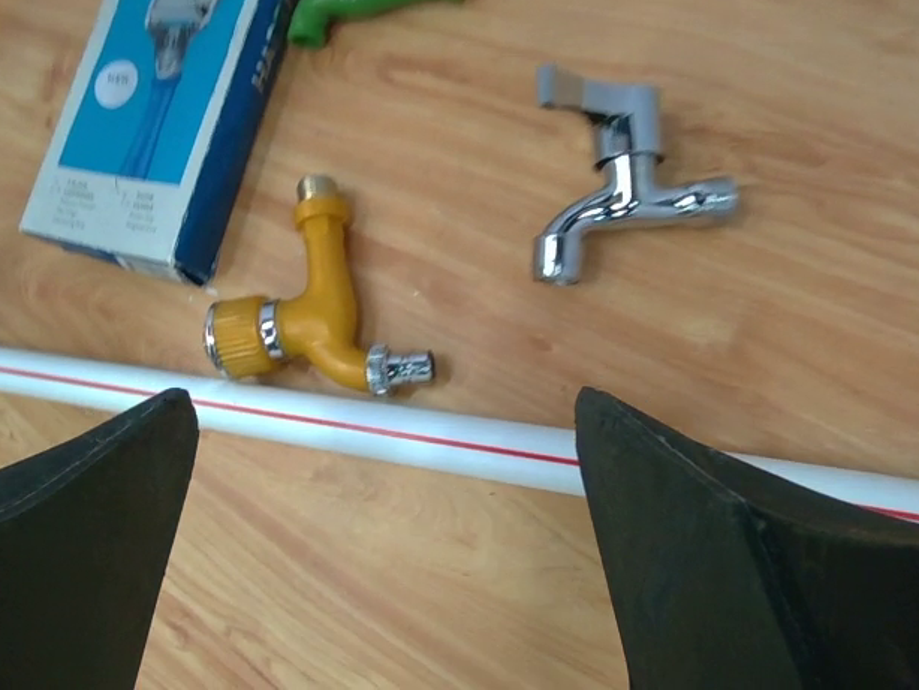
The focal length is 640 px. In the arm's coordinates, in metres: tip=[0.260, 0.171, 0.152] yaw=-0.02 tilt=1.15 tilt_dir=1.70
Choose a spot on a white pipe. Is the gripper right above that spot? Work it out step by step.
White pipe: pixel (479, 454)
Going straight down, the gripper lands at: (469, 440)
Error right in the image: about 0.004 m
Error up in the image: about -0.005 m
Image right, in the arm's axes = (cos(yaw), sin(yaw)) = (cos(-0.02), sin(-0.02)) = (1.000, -0.020)
Image up, in the arm's axes = (-sin(yaw), cos(yaw)) = (0.020, 1.000)
Move = error right * image right + error up * image up = 0.004 * (1.000, -0.020) + (-0.005) * (0.020, 1.000) = (0.004, -0.005) m
Target = tip + move = (0.260, 0.171) + (0.004, -0.005) = (0.264, 0.166) m
Length of the move = sqrt(0.004^2 + (-0.005)^2) = 0.006 m
Lined up (within 0.02 m)? 0.006 < 0.02, so yes
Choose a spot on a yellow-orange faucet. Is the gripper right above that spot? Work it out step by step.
Yellow-orange faucet: pixel (306, 309)
Going straight down, the gripper lands at: (469, 440)
Error right in the image: about -0.073 m
Error up in the image: about 0.061 m
Image right, in the arm's axes = (cos(yaw), sin(yaw)) = (cos(-0.02), sin(-0.02)) = (1.000, -0.020)
Image up, in the arm's axes = (-sin(yaw), cos(yaw)) = (0.020, 1.000)
Move = error right * image right + error up * image up = -0.073 * (1.000, -0.020) + 0.061 * (0.020, 1.000) = (-0.072, 0.062) m
Target = tip + move = (0.260, 0.171) + (-0.072, 0.062) = (0.188, 0.233) m
Length of the move = sqrt((-0.072)^2 + 0.062^2) = 0.095 m
Lined up (within 0.02 m)? 0.095 >= 0.02, so no
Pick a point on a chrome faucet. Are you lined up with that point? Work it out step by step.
Chrome faucet: pixel (618, 174)
Going straight down, the gripper lands at: (469, 440)
Error right in the image: about 0.066 m
Error up in the image: about 0.106 m
Image right, in the arm's axes = (cos(yaw), sin(yaw)) = (cos(-0.02), sin(-0.02)) = (1.000, -0.020)
Image up, in the arm's axes = (-sin(yaw), cos(yaw)) = (0.020, 1.000)
Move = error right * image right + error up * image up = 0.066 * (1.000, -0.020) + 0.106 * (0.020, 1.000) = (0.068, 0.105) m
Target = tip + move = (0.260, 0.171) + (0.068, 0.105) = (0.328, 0.276) m
Length of the move = sqrt(0.068^2 + 0.105^2) = 0.125 m
Lined up (within 0.02 m)? 0.125 >= 0.02, so no
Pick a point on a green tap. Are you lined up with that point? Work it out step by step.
Green tap: pixel (373, 2)
Going straight down, the gripper lands at: (469, 440)
Error right in the image: about -0.045 m
Error up in the image: about 0.225 m
Image right, in the arm's axes = (cos(yaw), sin(yaw)) = (cos(-0.02), sin(-0.02)) = (1.000, -0.020)
Image up, in the arm's axes = (-sin(yaw), cos(yaw)) = (0.020, 1.000)
Move = error right * image right + error up * image up = -0.045 * (1.000, -0.020) + 0.225 * (0.020, 1.000) = (-0.040, 0.226) m
Target = tip + move = (0.260, 0.171) + (-0.040, 0.226) = (0.220, 0.397) m
Length of the move = sqrt((-0.040)^2 + 0.226^2) = 0.230 m
Lined up (within 0.02 m)? 0.230 >= 0.02, so no
